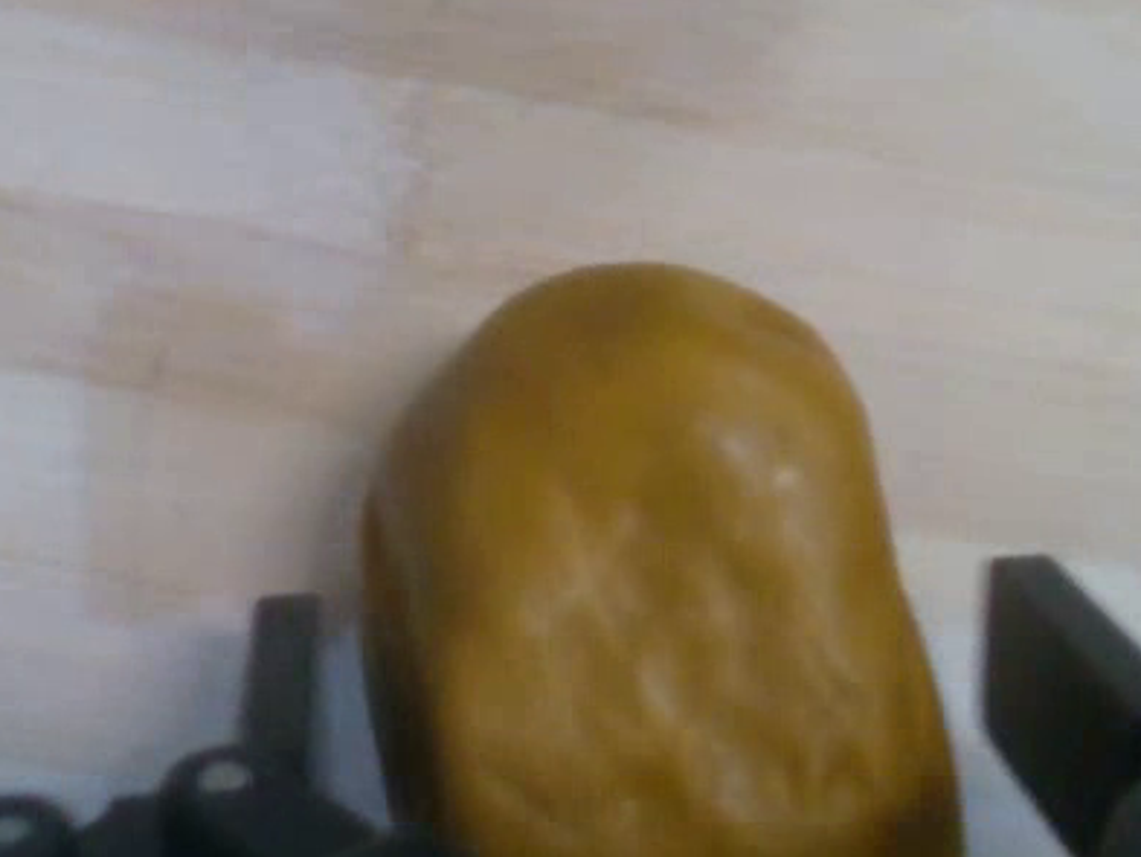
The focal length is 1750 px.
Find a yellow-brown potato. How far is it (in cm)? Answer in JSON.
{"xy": [651, 684], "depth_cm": 16.1}
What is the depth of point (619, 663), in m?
0.162
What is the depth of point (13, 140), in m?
0.233
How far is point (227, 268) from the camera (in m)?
0.229
